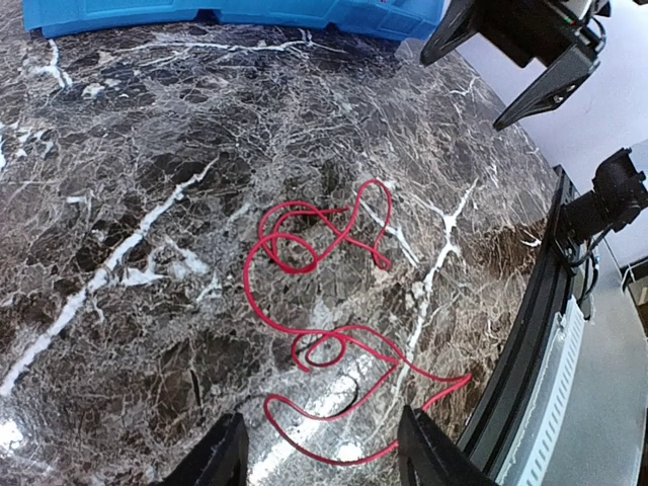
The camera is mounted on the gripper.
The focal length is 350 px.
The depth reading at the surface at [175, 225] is 17.2 centimetres.
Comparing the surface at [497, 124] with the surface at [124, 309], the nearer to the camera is the surface at [124, 309].
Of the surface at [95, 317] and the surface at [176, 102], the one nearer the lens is the surface at [95, 317].
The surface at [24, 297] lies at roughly 12.0 centimetres from the camera.
